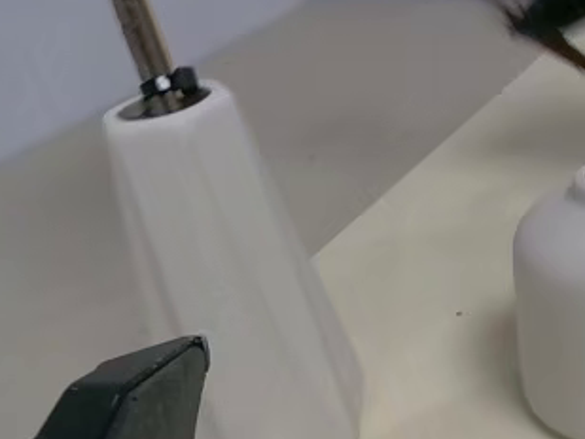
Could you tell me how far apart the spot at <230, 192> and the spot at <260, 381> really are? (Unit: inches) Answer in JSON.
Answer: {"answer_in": 2.6}
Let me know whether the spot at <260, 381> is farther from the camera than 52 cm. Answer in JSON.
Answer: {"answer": false}
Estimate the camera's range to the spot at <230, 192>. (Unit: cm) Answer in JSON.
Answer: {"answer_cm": 23.5}
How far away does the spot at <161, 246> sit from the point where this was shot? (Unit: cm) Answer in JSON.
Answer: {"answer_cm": 23.7}
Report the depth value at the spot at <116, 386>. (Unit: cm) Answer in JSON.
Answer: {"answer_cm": 7.9}
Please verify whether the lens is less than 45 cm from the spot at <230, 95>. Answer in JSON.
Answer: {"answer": true}
